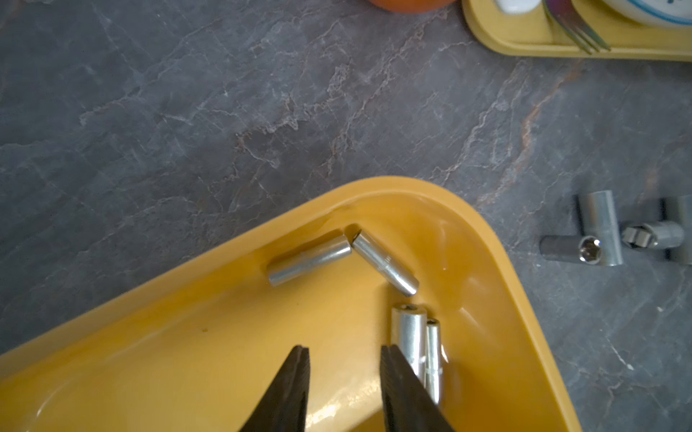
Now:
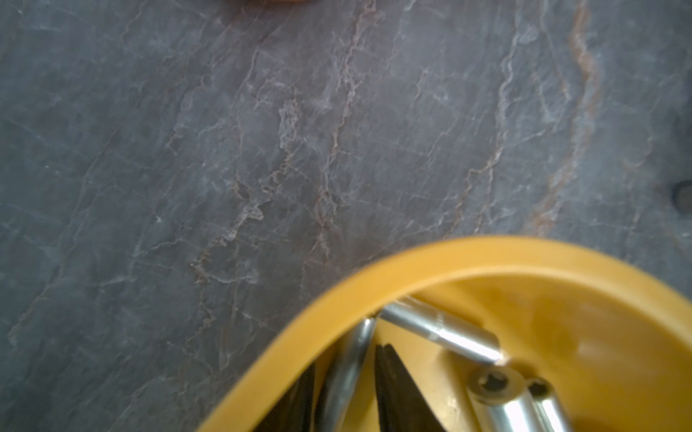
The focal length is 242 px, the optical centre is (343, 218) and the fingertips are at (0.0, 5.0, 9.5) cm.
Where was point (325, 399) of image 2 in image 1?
[293, 257]
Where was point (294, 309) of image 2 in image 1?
[294, 196]
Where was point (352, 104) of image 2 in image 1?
[383, 89]
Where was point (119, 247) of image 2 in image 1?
[190, 97]
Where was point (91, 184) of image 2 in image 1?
[186, 45]
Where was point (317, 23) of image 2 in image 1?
[382, 26]
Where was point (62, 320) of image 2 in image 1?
[127, 125]
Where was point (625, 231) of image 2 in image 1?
[508, 247]
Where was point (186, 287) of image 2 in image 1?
[226, 147]
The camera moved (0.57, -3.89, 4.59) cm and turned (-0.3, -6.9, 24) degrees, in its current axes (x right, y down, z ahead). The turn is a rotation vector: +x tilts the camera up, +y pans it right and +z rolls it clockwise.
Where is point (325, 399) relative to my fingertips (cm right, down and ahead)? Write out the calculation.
Same point in image 1: (293, 257)
Lens distortion: small
With the camera's turn undone = (293, 257) rotated by (0.3, 6.9, -24) degrees = (341, 266)
Parallax in y = 266 - 399 = -133 px
Pixels from centre = 266 - 218 = 48 px
Depth = (focal length * move down - pixels from centre * move ahead) / parallax = (242 * (-3.89) - 48 * 4.59) / (-133) = (-941.38 - 220.32) / (-133) = -1161.7 / (-133) = 8.7 cm
Right of the camera ≈ -0.6 cm
Down from the camera ≈ 6.1 cm
From the fingertips = (right, down, depth) - fingertips = (-0.6, 6.1, 8.7) - (0.0, 5.0, 9.5) = (-0.6, 1.1, -0.8) cm
Would closing now pinch that exact spot? yes
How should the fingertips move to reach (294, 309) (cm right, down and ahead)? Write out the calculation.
Same point in image 1: (294, 196)
Lens distortion: small, but non-square pixels can throw off triangulation
Estimated depth ≈ 10.2 cm
Right of the camera ≈ -2.1 cm
Down from the camera ≈ 3.6 cm
From the fingertips = (right, down, depth) - fingertips = (-2.1, 3.6, 10.2) - (0.0, 5.0, 9.5) = (-2.1, -1.4, 0.7) cm
Would closing now pinch that exact spot? maybe
